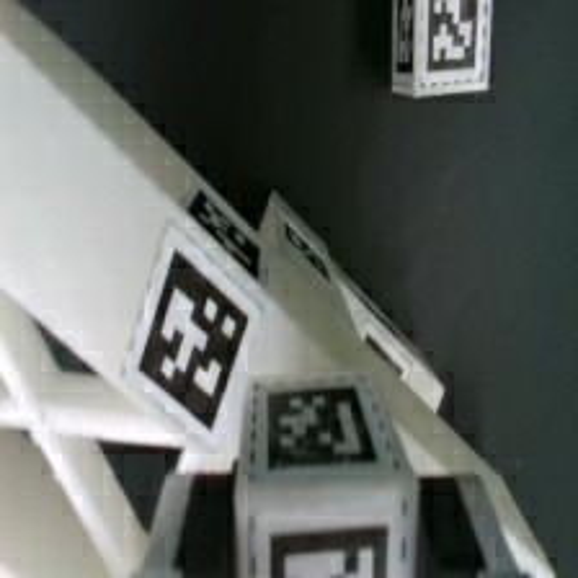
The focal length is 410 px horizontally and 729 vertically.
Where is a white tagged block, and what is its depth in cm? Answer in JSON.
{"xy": [439, 47], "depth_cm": 16.4}
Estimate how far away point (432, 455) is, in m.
0.10
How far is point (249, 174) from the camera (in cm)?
19.5
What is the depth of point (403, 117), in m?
0.20
